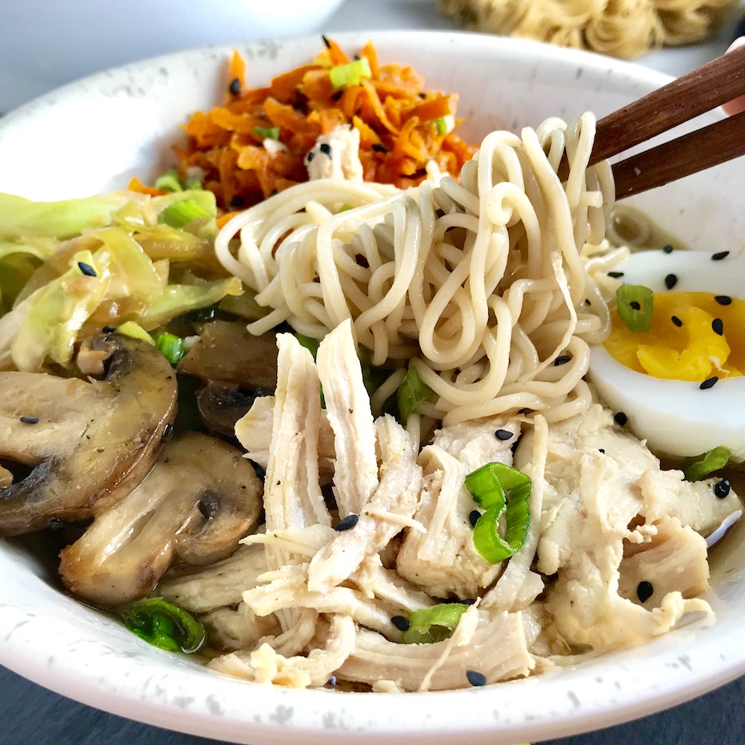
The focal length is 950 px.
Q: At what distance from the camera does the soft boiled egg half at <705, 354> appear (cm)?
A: approx. 19.3 centimetres
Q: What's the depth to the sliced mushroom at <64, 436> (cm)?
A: approx. 18.1 centimetres
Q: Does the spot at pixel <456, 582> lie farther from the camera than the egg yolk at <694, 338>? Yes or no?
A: no
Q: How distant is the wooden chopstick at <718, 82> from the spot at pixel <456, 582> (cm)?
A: approx. 10.7 centimetres
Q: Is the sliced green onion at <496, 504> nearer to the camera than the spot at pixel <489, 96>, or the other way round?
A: the sliced green onion at <496, 504>
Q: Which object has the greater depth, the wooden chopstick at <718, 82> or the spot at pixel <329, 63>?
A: the spot at pixel <329, 63>
